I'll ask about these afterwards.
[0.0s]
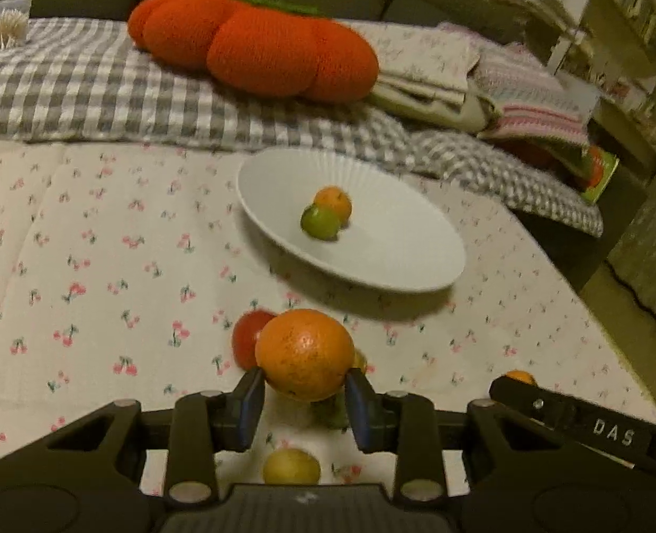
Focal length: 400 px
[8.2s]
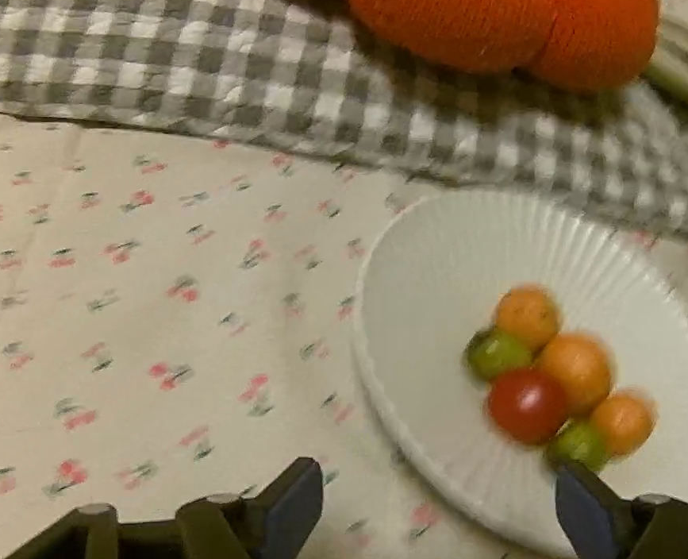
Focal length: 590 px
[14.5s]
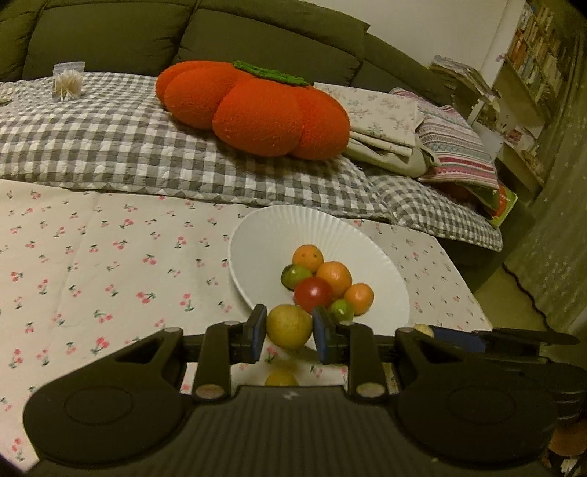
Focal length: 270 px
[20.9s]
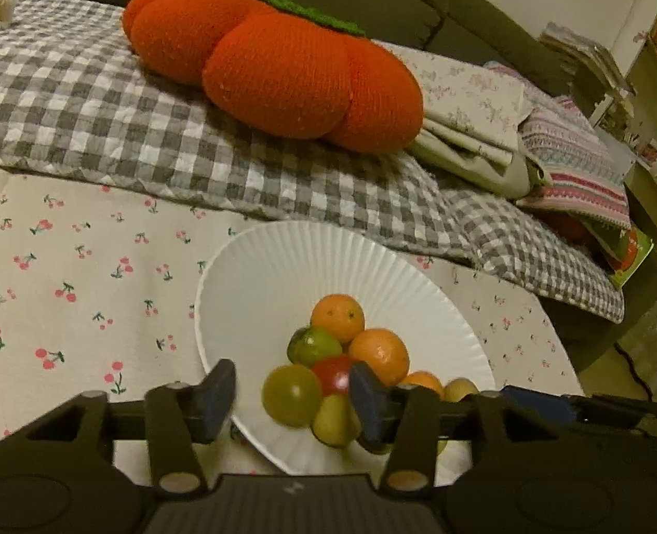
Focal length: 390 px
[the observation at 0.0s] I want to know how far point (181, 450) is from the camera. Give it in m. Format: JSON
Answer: {"answer_m": 0.071}
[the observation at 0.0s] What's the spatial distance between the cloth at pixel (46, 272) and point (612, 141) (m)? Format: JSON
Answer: {"answer_m": 2.022}
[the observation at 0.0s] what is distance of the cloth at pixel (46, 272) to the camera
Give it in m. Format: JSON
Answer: {"answer_m": 0.216}
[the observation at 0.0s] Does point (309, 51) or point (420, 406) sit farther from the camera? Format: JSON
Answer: {"answer": "point (309, 51)"}
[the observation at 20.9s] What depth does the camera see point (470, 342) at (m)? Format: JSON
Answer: {"answer_m": 0.283}
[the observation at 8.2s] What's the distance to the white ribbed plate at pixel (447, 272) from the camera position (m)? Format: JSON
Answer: {"answer_m": 0.303}
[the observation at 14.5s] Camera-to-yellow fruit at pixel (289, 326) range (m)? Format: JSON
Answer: {"answer_m": 0.143}
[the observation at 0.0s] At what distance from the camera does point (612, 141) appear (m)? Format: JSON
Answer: {"answer_m": 1.411}
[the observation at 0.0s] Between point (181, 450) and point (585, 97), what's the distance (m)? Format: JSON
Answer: {"answer_m": 1.743}
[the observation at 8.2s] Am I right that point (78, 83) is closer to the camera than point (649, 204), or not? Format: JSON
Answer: {"answer": true}
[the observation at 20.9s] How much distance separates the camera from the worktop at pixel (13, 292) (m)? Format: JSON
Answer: {"answer_m": 0.173}
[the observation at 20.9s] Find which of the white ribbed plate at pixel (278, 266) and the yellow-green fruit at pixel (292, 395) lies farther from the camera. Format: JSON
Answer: {"answer": "white ribbed plate"}
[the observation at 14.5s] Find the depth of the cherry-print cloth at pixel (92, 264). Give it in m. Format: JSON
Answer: {"answer_m": 0.223}
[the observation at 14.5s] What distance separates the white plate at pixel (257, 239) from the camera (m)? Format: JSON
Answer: {"answer_m": 0.298}
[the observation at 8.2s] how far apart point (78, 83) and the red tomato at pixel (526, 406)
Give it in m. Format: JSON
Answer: {"answer_m": 0.308}
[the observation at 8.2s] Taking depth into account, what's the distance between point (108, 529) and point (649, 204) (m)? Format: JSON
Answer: {"answer_m": 0.425}
